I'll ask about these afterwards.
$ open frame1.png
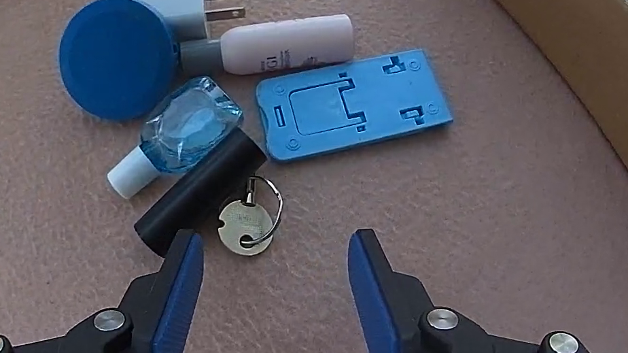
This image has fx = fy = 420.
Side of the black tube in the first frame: left.
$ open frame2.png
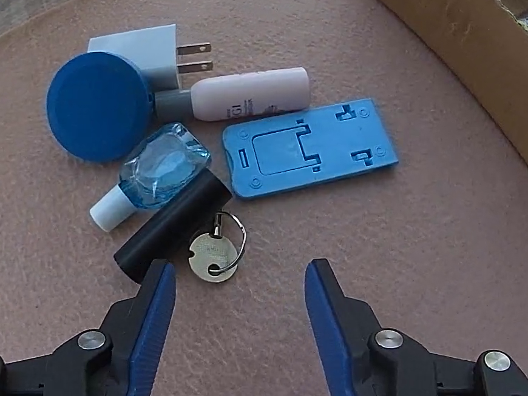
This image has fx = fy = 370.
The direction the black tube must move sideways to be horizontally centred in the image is right.
